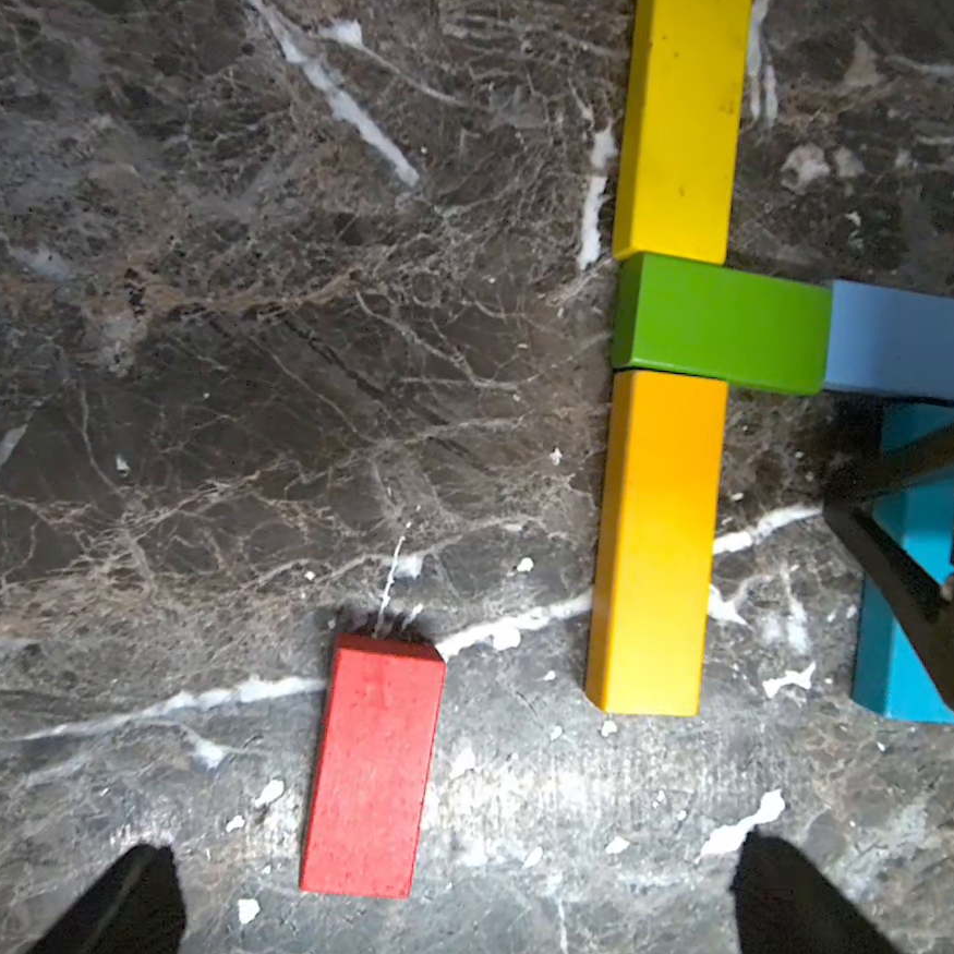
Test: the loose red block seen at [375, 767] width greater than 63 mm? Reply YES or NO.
NO
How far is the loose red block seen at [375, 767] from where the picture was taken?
194 mm
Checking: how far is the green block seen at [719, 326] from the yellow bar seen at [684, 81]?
65 mm
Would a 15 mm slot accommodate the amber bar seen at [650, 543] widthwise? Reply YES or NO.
NO
